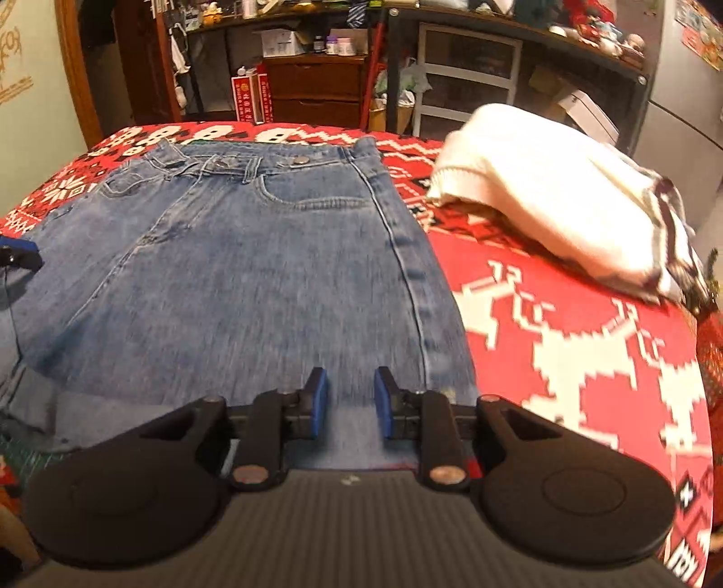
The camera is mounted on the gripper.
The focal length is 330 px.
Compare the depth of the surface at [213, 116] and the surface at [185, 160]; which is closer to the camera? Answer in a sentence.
When the surface at [213, 116] and the surface at [185, 160] are compared by distance to the camera, the closer is the surface at [185, 160].
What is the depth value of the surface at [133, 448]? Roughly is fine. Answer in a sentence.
From the viewpoint of this photo, the surface at [133, 448] is 52 millimeters away.
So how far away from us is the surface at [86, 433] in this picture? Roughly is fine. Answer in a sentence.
From where the picture was taken, the surface at [86, 433] is about 135 millimeters away.
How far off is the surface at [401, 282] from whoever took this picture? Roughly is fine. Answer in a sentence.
The image puts the surface at [401, 282] at a depth of 210 millimeters.
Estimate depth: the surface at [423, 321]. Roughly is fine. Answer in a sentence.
The scene depth at the surface at [423, 321] is 188 millimeters.
